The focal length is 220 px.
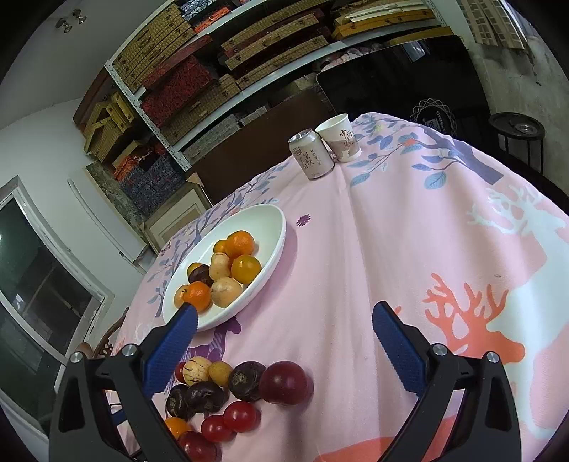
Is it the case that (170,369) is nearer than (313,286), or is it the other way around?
(170,369)

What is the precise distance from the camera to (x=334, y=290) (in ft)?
0.689

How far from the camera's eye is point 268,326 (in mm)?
226

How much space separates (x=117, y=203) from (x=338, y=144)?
1.649 m

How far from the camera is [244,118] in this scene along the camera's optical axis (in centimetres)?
108.1

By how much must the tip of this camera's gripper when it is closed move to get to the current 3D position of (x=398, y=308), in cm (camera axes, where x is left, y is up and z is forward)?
(-8.6, -1.5, 2.0)

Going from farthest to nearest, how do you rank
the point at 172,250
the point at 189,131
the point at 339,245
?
the point at 189,131 → the point at 172,250 → the point at 339,245

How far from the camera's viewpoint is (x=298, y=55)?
80.8cm

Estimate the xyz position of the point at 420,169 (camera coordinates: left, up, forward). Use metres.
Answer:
(-0.177, 0.096, 0.238)

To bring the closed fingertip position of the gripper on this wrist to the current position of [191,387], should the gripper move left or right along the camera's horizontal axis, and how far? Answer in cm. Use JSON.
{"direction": "left", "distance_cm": 9.3}

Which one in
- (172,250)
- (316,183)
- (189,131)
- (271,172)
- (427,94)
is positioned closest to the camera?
(316,183)

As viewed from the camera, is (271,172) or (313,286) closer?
(313,286)

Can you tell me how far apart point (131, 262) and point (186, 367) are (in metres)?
1.488

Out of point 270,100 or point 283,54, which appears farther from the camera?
point 270,100

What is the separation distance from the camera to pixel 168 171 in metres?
1.281

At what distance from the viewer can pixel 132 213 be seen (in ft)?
4.575

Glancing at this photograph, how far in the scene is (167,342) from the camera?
0.076m

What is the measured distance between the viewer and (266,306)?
24.8cm

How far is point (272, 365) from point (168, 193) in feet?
5.056

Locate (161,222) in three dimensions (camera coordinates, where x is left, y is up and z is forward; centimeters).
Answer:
(85.9, 14.1, 134.2)

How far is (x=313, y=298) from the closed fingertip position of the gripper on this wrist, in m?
0.097

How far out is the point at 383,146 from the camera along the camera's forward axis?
0.349 m

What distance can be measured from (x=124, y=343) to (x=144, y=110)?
1.185 metres

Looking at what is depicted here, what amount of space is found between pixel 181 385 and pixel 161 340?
0.658 feet

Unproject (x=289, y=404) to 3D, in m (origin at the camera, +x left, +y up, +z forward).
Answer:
(-0.003, -0.120, 0.131)

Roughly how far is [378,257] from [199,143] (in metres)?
1.285

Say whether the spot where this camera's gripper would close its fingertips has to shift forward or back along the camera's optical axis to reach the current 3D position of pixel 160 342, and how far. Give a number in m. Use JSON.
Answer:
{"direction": "back", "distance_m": 0.058}
